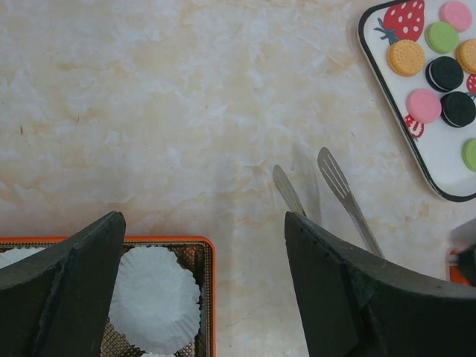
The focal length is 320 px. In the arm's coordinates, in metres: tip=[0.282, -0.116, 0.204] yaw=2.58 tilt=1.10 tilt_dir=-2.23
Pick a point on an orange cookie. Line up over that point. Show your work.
Orange cookie: pixel (405, 54)
Where the gripper would land: (173, 235)
Error right in the image ~ 0.290 m
Error up in the image ~ 0.228 m
Image right, in the arm's axes = (cos(yaw), sin(yaw)) = (cos(2.58), sin(2.58)) = (-0.846, 0.533)
Image up, in the arm's axes = (-sin(yaw), cos(yaw)) = (-0.533, -0.846)
Move = error right * image right + error up * image up = 0.290 * (-0.846, 0.533) + 0.228 * (-0.533, -0.846) = (-0.367, -0.038) m
Goal = tip + move = (0.282, -0.116) + (-0.367, -0.038) = (-0.085, -0.154) m
Length of the move = sqrt((-0.367)**2 + (-0.038)**2) = 0.369 m
Already lined up (within 0.02 m)? 0.369 >= 0.02, so no
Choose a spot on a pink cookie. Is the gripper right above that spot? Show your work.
Pink cookie: pixel (422, 101)
Where the gripper would land: (173, 235)
Error right in the image ~ 0.314 m
Error up in the image ~ 0.169 m
Image right, in the arm's axes = (cos(yaw), sin(yaw)) = (cos(2.58), sin(2.58)) = (-0.846, 0.533)
Image up, in the arm's axes = (-sin(yaw), cos(yaw)) = (-0.533, -0.846)
Move = error right * image right + error up * image up = 0.314 * (-0.846, 0.533) + 0.169 * (-0.533, -0.846) = (-0.356, 0.024) m
Goal = tip + move = (0.282, -0.116) + (-0.356, 0.024) = (-0.074, -0.092) m
Length of the move = sqrt((-0.356)**2 + 0.024**2) = 0.357 m
Lined up (within 0.02 m)? 0.357 >= 0.02, so no
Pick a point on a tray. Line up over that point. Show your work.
Tray: pixel (436, 140)
Where the gripper would land: (173, 235)
Error right in the image ~ 0.332 m
Error up in the image ~ 0.122 m
Image right, in the arm's axes = (cos(yaw), sin(yaw)) = (cos(2.58), sin(2.58)) = (-0.846, 0.533)
Image up, in the arm's axes = (-sin(yaw), cos(yaw)) = (-0.533, -0.846)
Move = error right * image right + error up * image up = 0.332 * (-0.846, 0.533) + 0.122 * (-0.533, -0.846) = (-0.346, 0.074) m
Goal = tip + move = (0.282, -0.116) + (-0.346, 0.074) = (-0.064, -0.042) m
Length of the move = sqrt((-0.346)**2 + 0.074**2) = 0.354 m
Already lined up (within 0.02 m)? 0.354 >= 0.02, so no
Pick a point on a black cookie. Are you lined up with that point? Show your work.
Black cookie: pixel (457, 103)
Where the gripper would land: (173, 235)
Error right in the image ~ 0.360 m
Error up in the image ~ 0.167 m
Image right, in the arm's axes = (cos(yaw), sin(yaw)) = (cos(2.58), sin(2.58)) = (-0.846, 0.533)
Image up, in the arm's axes = (-sin(yaw), cos(yaw)) = (-0.533, -0.846)
Move = error right * image right + error up * image up = 0.360 * (-0.846, 0.533) + 0.167 * (-0.533, -0.846) = (-0.394, 0.051) m
Goal = tip + move = (0.282, -0.116) + (-0.394, 0.051) = (-0.112, -0.065) m
Length of the move = sqrt((-0.394)**2 + 0.051**2) = 0.397 m
Lined up (within 0.02 m)? 0.397 >= 0.02, so no
